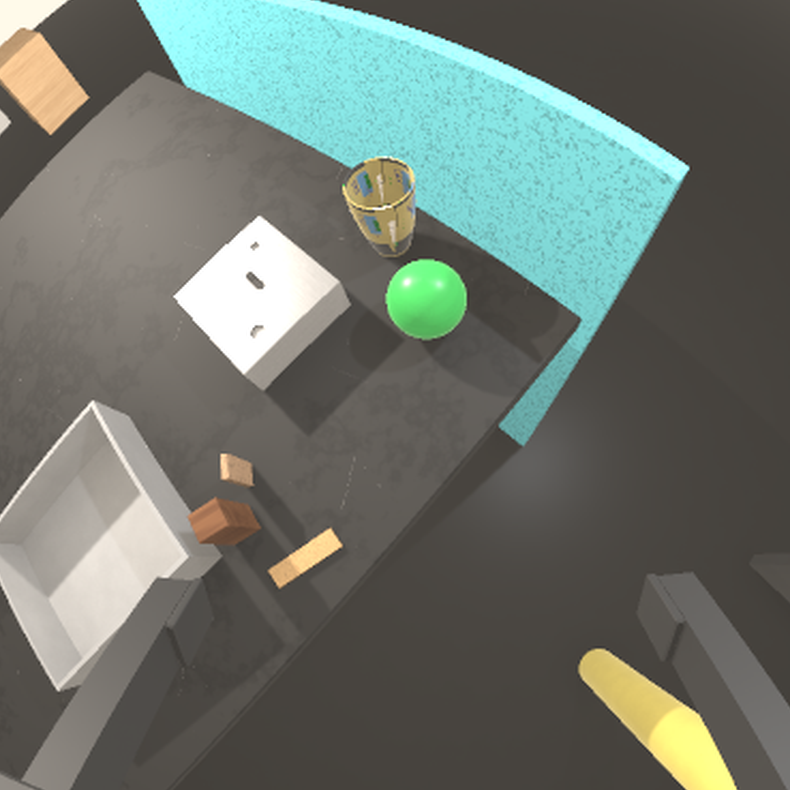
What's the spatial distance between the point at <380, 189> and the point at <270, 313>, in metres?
0.150

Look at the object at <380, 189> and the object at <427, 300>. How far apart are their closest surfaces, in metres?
0.032

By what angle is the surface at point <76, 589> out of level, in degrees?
0

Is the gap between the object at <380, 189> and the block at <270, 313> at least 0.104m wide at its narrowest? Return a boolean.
False

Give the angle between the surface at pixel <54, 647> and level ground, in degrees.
90

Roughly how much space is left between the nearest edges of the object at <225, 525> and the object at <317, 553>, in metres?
0.034

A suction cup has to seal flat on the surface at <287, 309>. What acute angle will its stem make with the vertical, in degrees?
1

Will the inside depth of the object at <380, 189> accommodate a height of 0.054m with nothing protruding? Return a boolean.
True

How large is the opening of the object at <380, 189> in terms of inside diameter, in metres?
0.056

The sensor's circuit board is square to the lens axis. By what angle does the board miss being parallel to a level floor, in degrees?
18

